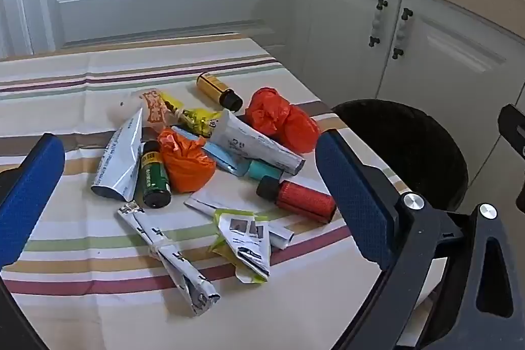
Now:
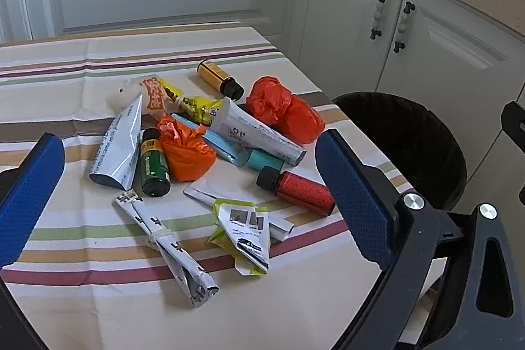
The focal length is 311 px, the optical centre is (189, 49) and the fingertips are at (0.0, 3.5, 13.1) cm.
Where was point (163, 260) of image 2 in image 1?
[165, 270]
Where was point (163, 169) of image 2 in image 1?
[164, 180]
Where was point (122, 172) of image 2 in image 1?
[123, 184]
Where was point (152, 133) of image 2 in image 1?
[153, 145]
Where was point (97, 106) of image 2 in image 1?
[98, 119]
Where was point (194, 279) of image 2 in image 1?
[196, 287]
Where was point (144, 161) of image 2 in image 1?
[144, 173]
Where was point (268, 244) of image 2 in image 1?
[269, 253]
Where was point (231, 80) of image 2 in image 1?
[230, 92]
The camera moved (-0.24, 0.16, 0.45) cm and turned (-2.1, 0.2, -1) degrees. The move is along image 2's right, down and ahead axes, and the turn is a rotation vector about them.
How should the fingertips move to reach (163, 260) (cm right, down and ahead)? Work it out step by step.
Same point in image 1: (165, 270)
Lens distortion: too large to triangulate
Depth by eye ≈ 18.6 cm
Right of the camera ≈ -1.8 cm
Down from the camera ≈ 15.2 cm
Offset = (right, down, depth) − fingertips = (-1.8, 15.2, 18.6) − (0.0, 3.5, 13.1) = (-1.8, 11.7, 5.5) cm
Would closing now pinch that exact spot? no
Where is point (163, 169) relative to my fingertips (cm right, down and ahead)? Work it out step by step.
Same point in image 1: (164, 180)
Lens distortion: small
Without the rotation = (164, 180) rotated by (2.1, -0.2, 1) degrees = (161, 166)
Disparity in y = 166 − 169 = -3 px, too small to triangulate
Depth by eye ≈ 24.6 cm
Right of the camera ≈ -2.2 cm
Down from the camera ≈ 10.0 cm
Offset = (right, down, depth) − fingertips = (-2.2, 10.0, 24.6) − (0.0, 3.5, 13.1) = (-2.2, 6.5, 11.5) cm
Would closing now pinch that exact spot? no
